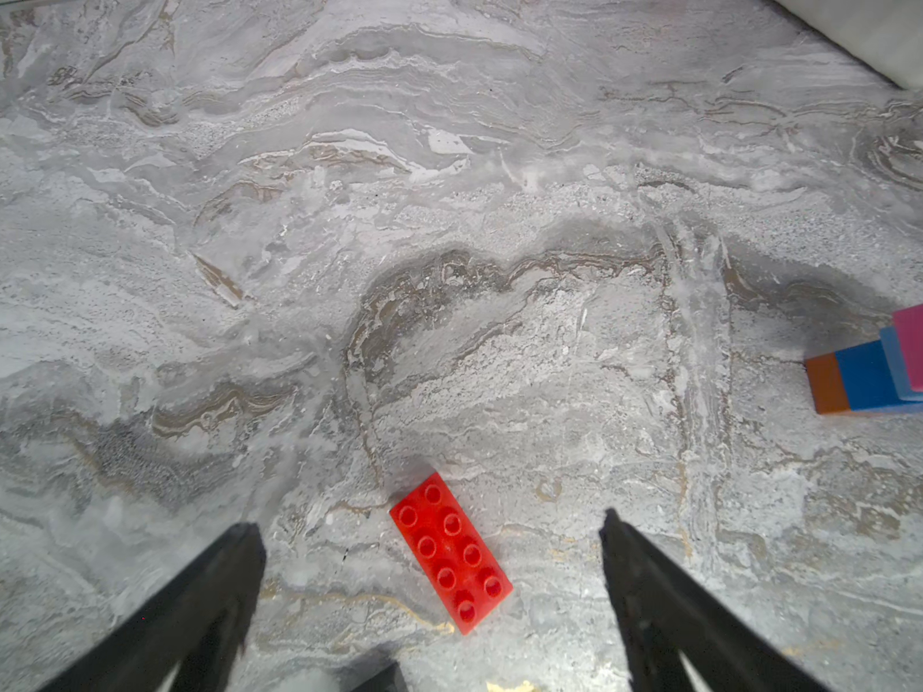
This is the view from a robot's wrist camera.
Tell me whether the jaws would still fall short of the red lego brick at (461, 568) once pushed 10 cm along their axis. No.
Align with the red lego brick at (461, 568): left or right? Right.
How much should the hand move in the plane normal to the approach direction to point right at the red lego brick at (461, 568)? 1.4 cm to the right, 9.8 cm down.
